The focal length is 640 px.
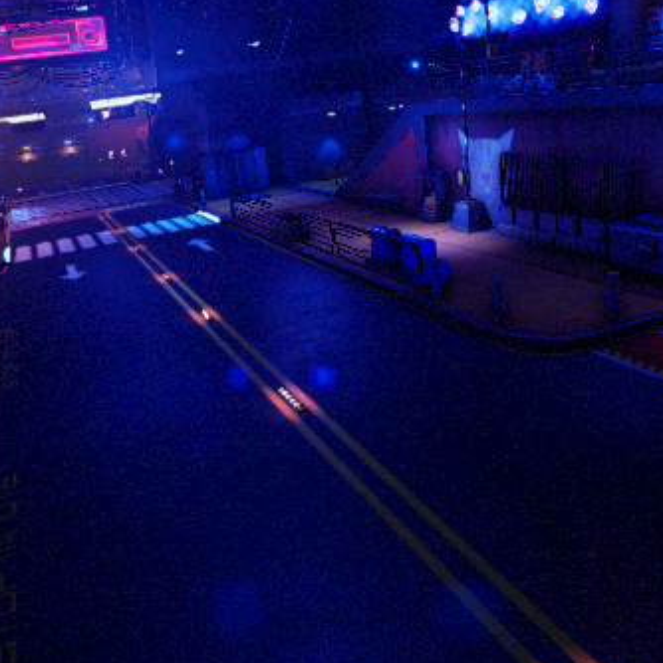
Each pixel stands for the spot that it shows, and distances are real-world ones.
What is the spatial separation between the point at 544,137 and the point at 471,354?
9.86 meters

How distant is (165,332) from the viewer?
1699 centimetres

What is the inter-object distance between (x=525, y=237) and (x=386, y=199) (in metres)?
7.77

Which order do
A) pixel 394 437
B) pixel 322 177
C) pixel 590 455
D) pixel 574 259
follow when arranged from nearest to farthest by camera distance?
pixel 590 455, pixel 394 437, pixel 574 259, pixel 322 177

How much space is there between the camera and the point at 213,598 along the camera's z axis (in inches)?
321

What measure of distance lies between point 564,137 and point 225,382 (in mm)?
13115

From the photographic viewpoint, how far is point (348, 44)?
130 feet

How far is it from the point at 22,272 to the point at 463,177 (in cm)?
1815

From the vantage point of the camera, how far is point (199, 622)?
781 cm

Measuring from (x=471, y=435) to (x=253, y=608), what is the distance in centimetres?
481

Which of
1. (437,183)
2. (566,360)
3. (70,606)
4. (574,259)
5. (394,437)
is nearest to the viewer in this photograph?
(70,606)

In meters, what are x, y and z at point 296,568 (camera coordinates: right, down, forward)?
(-0.52, 2.93, 8.56)

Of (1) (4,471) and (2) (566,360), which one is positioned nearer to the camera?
(1) (4,471)

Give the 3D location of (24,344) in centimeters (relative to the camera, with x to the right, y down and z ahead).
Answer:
(-868, 35, 1704)

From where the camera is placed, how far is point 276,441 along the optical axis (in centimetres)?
1141

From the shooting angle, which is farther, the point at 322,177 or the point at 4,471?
the point at 322,177

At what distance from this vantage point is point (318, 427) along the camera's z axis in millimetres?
11771

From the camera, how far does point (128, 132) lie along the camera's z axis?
2877 inches

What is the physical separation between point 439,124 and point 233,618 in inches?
832

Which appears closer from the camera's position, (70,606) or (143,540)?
(70,606)

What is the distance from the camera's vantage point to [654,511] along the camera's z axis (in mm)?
9294

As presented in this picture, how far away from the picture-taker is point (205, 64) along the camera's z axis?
114 feet

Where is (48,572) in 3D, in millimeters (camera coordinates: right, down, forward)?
(-3869, 3214, 8646)
